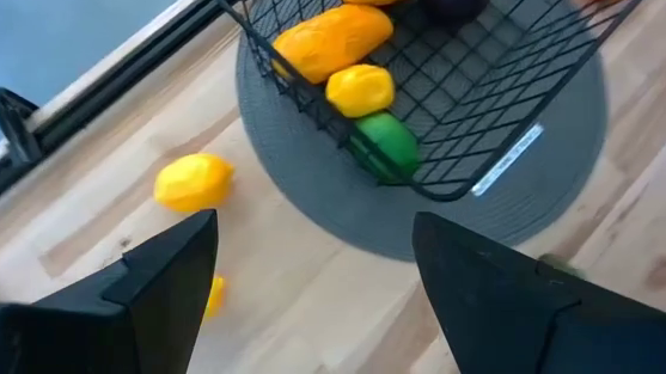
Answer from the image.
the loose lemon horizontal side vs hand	Left.
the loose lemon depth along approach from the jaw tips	0.200 metres.
